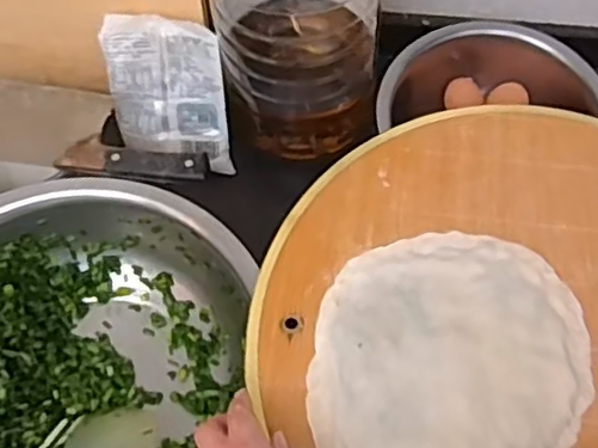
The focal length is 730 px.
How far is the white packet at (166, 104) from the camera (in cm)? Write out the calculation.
Opposite edges: (106, 15), (235, 173)
Real size ≈ 20.3 cm
Size in the image = sqrt((235 - 106)^2 + (173 - 15)^2) = 204 px
Distance = focal length * real size / size in the image = 730 * 20.3 / 204 = 72.6 cm
